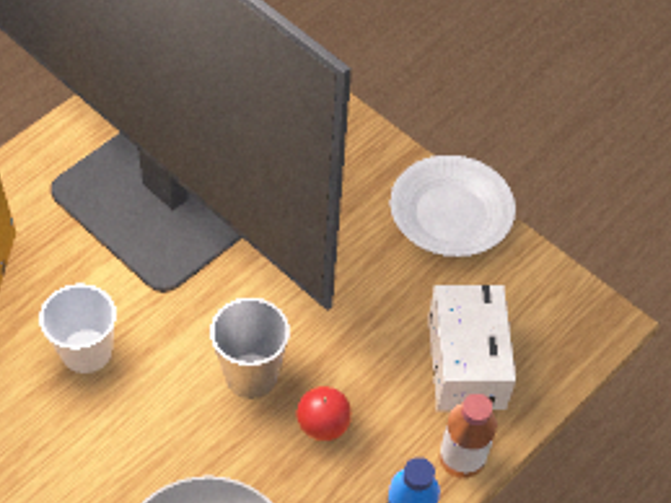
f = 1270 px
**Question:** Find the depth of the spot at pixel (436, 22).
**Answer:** It's about 2.78 metres away.

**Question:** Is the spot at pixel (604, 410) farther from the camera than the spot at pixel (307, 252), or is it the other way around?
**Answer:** Probably the spot at pixel (604, 410).

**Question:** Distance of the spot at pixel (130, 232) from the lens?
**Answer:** About 1.52 metres.

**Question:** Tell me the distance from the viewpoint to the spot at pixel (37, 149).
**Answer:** Approximately 1.59 metres.

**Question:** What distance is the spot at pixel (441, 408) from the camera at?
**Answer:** I'd say 1.40 metres.

